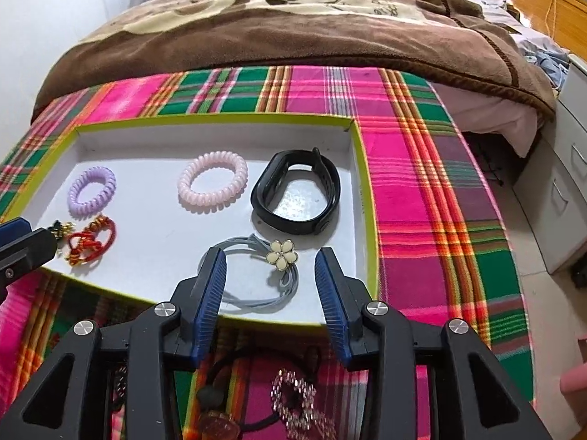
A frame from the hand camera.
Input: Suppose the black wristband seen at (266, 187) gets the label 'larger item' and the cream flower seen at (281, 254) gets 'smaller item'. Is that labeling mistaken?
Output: no
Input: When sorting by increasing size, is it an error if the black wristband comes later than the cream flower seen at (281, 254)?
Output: no
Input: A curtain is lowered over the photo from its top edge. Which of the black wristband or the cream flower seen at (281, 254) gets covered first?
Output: the black wristband
